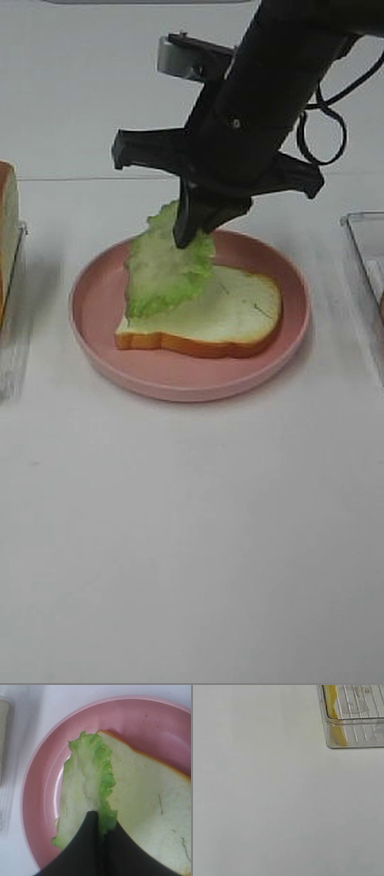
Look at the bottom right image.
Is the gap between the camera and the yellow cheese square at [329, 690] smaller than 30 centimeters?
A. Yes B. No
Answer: B.
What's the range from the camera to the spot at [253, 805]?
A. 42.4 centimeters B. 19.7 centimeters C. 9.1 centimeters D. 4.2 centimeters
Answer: A.
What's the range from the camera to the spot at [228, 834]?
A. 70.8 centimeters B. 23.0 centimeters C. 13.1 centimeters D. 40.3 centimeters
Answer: D.
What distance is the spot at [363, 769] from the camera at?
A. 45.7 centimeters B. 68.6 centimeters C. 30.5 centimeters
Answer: A.
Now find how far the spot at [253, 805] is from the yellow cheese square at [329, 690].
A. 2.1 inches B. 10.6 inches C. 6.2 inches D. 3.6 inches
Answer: C.
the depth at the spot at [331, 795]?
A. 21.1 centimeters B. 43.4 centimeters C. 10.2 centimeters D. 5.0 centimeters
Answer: B.
